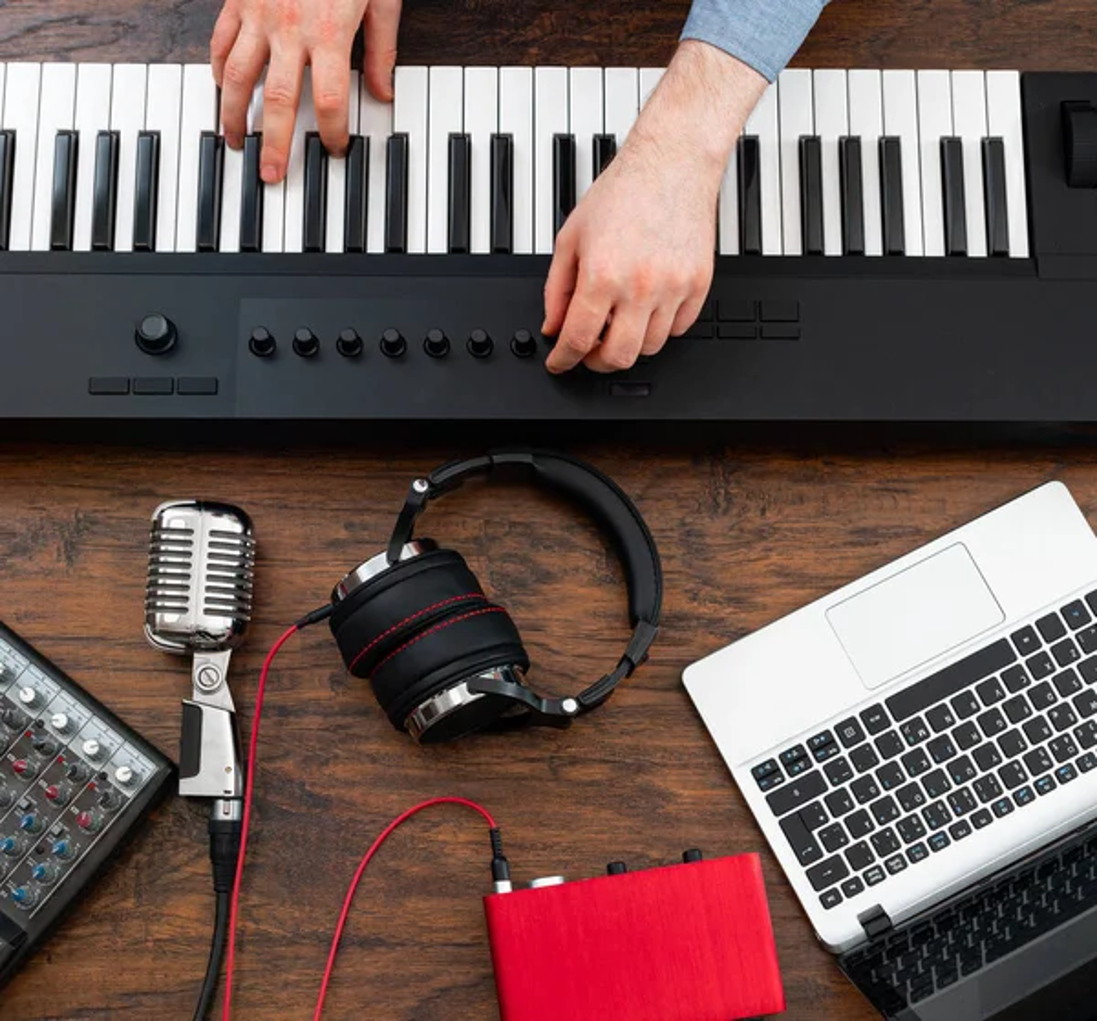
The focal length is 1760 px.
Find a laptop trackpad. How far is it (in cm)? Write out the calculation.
Position in the image: (915, 615)
Opposite edges: (845, 650), (984, 582)
Span in the image = √((984 - 845)² + (650 - 582)²) = 155 px
Real span ≈ 10.9 cm
Distance = focal length × real span / span in the image = 1760 × 10.9 / 155 = 123.8 cm
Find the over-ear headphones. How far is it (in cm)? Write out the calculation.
Position in the image: (468, 632)
Opposite edges: (355, 676), (644, 522)
Span in the image = √((644 - 355)² + (676 - 522)²) = 327 px
Real span ≈ 21.8 cm
Distance = focal length × real span / span in the image = 1760 × 21.8 / 327 = 117.3 cm
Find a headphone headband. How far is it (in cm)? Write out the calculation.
Position in the image: (595, 504)
Opposite edges: (448, 463), (660, 606)
Span in the image = √((660 - 448)² + (606 - 463)²) = 256 px
Real span ≈ 17.7 cm
Distance = focal length × real span / span in the image = 1760 × 17.7 / 256 = 121.7 cm
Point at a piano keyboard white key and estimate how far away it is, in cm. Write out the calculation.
Position in the image: (48, 130)
Opposite edges: (37, 251), (61, 64)
Span in the image = √((61 - 37)² + (251 - 64)²) = 189 px
Real span ≈ 13.4 cm
Distance = focal length × real span / span in the image = 1760 × 13.4 / 189 = 124.8 cm
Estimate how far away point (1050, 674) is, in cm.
123.1
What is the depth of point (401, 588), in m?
1.166
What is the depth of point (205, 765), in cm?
120.5
